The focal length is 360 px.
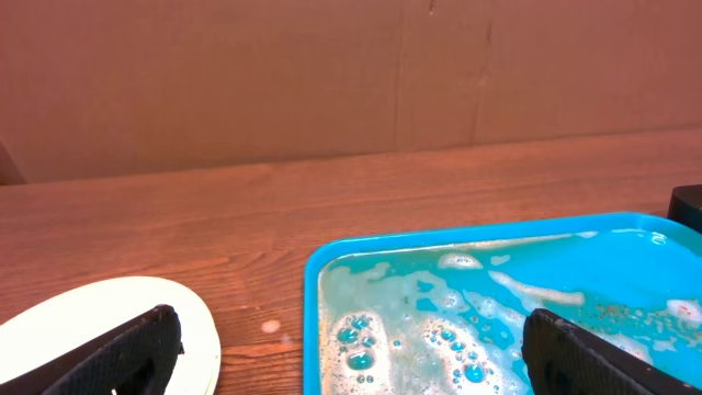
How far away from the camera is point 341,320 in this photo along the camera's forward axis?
29.7cm

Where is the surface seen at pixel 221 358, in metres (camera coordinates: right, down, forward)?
(-0.103, 0.126, 0.278)

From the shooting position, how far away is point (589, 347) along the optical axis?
7.2 cm

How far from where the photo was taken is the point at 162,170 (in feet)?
1.973

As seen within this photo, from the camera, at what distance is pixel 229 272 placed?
365mm

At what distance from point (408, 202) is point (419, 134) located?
0.624 ft

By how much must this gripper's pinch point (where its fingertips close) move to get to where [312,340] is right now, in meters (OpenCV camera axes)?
(-0.030, 0.078, 0.183)

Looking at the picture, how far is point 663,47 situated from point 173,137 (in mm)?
831

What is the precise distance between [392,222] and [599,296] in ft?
0.714

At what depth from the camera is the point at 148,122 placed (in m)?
0.557

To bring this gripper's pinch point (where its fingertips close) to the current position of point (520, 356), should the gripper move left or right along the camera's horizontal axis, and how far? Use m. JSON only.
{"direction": "right", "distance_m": 0.127}

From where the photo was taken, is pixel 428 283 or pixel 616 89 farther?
pixel 616 89

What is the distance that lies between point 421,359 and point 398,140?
41.8cm

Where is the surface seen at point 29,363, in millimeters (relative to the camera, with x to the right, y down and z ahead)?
(-250, 128, 274)

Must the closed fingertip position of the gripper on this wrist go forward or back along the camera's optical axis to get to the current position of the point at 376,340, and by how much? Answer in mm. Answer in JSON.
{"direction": "forward", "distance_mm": 184}

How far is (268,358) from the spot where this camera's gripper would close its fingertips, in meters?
0.212

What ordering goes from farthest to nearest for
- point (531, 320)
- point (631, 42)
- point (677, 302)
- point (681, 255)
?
point (631, 42), point (681, 255), point (677, 302), point (531, 320)

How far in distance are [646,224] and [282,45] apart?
0.514 meters

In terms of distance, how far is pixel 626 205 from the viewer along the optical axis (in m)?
0.449

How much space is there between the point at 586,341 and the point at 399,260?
29.1cm

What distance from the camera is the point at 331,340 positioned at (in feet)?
0.920

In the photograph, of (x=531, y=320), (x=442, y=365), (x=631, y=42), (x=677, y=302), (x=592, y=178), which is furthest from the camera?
(x=631, y=42)

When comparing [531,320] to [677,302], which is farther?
[677,302]

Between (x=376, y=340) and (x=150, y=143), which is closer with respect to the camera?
(x=376, y=340)

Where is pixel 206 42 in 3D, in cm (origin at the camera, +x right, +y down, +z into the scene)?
(-20.7, -22.2, 50.5)

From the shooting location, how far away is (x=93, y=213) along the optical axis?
48.0 cm

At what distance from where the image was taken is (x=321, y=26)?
0.510m
